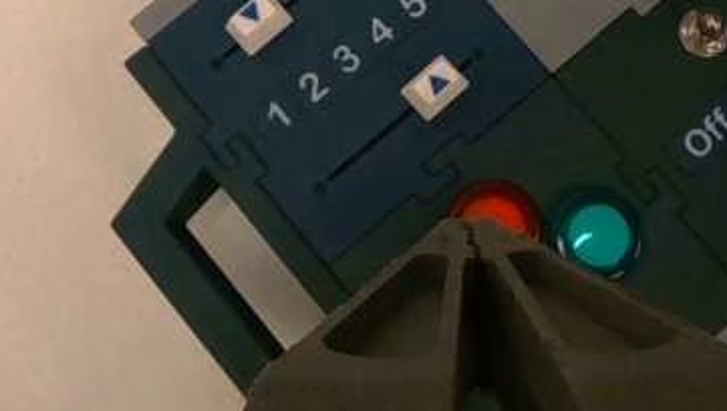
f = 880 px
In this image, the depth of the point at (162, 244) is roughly 0.297m.
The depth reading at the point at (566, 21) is 0.292m.
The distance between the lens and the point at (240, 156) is 0.296m.
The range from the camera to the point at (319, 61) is 0.296m.
